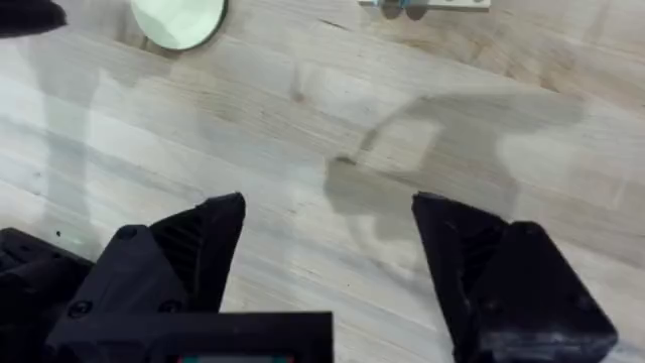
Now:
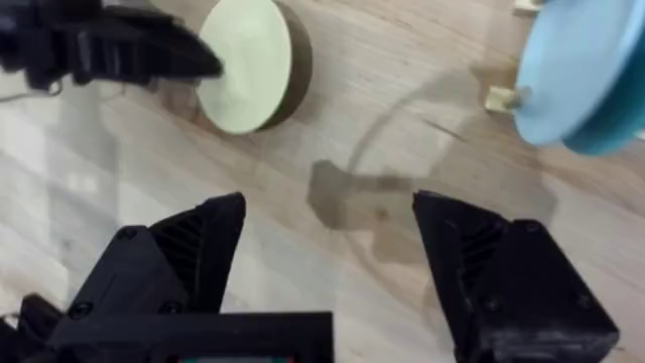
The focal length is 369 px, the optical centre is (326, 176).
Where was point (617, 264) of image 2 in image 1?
[458, 103]
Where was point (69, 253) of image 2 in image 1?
[41, 183]
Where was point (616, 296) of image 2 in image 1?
[461, 127]
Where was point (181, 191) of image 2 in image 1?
[138, 107]
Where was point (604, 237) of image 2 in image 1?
[447, 85]
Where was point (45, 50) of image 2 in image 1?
out of view
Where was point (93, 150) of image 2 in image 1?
[57, 86]
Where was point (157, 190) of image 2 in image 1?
[117, 110]
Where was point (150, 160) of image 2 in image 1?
[109, 86]
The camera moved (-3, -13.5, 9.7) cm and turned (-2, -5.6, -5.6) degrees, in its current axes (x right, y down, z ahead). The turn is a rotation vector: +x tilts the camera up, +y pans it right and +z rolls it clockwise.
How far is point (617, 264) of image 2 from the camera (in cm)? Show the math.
Match in image 1: (458, 103)
Lens distortion: small
Corrected for the turn = (458, 103) rotated by (2, 5.6, 5.6) degrees = (509, 102)
Parallax in y = 102 - 264 = -162 px
Pixels from centre = 102 - 176 = -74 px
Depth = (focal length × move down - pixels from centre × move ahead) / parallax = (369 × (-13.5) - (-74) × 9.7) / (-162) = (-4981.5 - (-717.8)) / (-162) = -4263.7 / (-162) = 26.3 cm
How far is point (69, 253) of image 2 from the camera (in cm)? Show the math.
Match in image 1: (41, 183)
Lens distortion: small
Corrected for the turn = (41, 183) rotated by (2, 5.6, 5.6) degrees = (96, 146)
Parallax in y = 146 - 253 = -107 px
Pixels from centre = 146 - 176 = -30 px
Depth = (focal length × move down - pixels from centre × move ahead) / parallax = (369 × (-13.5) - (-30) × 9.7) / (-107) = (-4981.5 - (-291)) / (-107) = -4690.5 / (-107) = 43.8 cm
